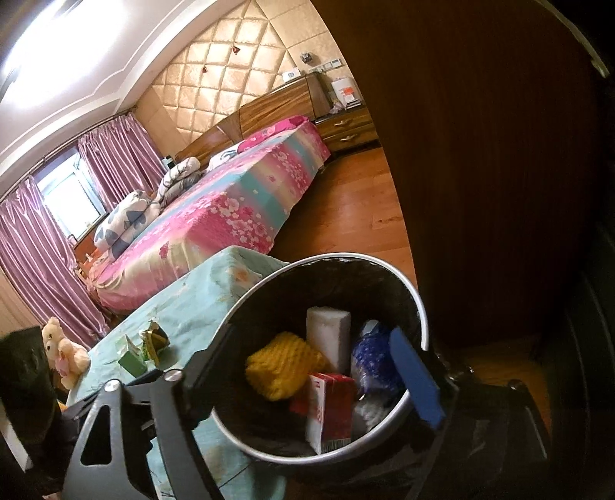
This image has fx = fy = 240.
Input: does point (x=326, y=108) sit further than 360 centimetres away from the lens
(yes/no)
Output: No
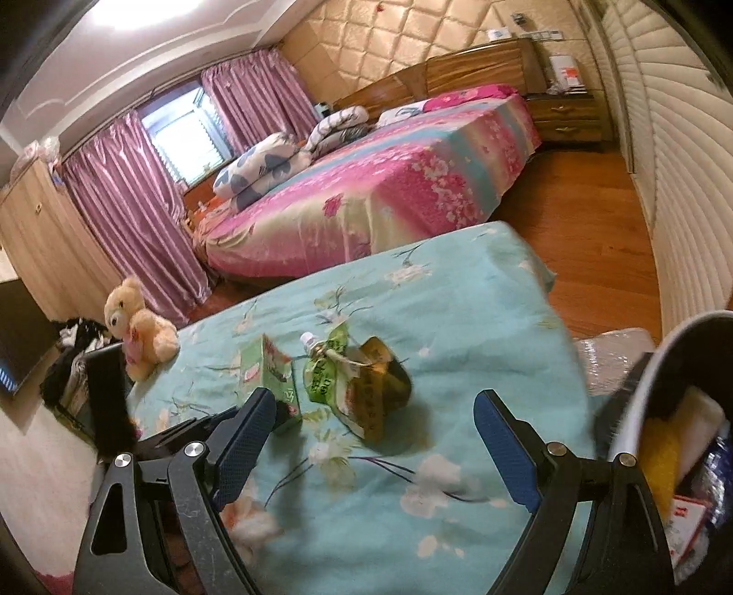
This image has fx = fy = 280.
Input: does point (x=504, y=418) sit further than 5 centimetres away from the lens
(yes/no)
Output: Yes
